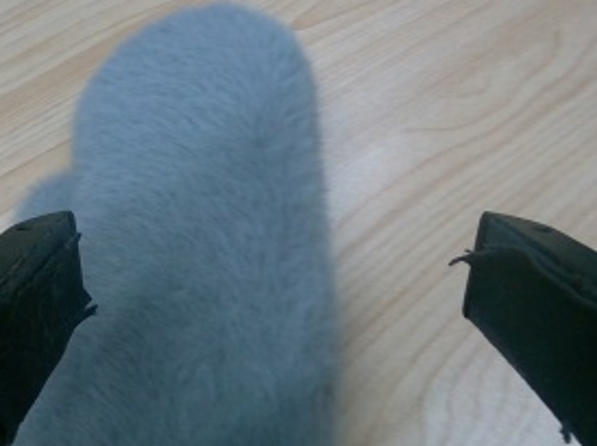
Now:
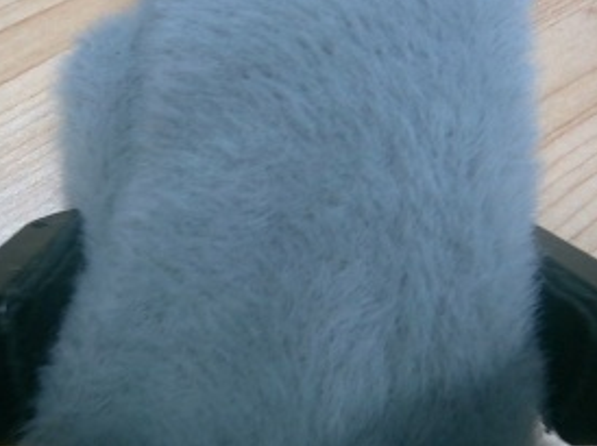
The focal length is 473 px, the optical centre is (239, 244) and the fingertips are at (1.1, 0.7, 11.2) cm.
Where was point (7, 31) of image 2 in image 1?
out of view
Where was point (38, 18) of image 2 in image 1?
[20, 169]
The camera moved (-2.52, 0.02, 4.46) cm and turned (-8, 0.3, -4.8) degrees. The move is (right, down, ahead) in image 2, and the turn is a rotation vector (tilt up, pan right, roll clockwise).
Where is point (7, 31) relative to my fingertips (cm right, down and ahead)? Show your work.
Same point in image 1: out of view, so can't triangulate
Depth by eye ≈ 11.8 cm
Right of the camera = (x - centre x) · depth / focal length = (7 - 239) · 11.8 / 473 = -5.8 cm
Down from the camera = (y - centre y) · depth / focal length = (31 - 244) · 11.8 / 473 = -5.3 cm
From the fingertips = (right, down, depth) - fingertips = (-5.8, -5.3, 11.8) - (1.1, 0.7, 11.2) = (-6.9, -6.0, 0.6) cm
Between the fingers? no
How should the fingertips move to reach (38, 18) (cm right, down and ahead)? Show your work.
Same point in image 1: (20, 169)
Lens distortion: small
Without the rotation = (20, 169) rotated by (8, -0.3, 4.8) degrees = (19, 80)
Shift in y = 80 - 18 = 62 px
Pixels from centre = 80 - 244 = -164 px
Depth = (focal length · move down - pixels from centre · move ahead) / shift = (473 · 0.02 - (-164) · 4.46) / 62 = (9.46 - (-731.44)) / 62 = 740.9 / 62 = 11.9 cm
Right of the camera = (x - centre x) · depth / focal length = (38 - 239) · 11.9 / 473 = -5.1 cm
Down from the camera = (y - centre y) · depth / focal length = (18 - 244) · 11.9 / 473 = -5.7 cm
From the fingertips = (right, down, depth) - fingertips = (-5.1, -5.7, 11.9) - (1.1, 0.7, 11.2) = (-6.2, -6.4, 0.7) cm
Between the fingers? no
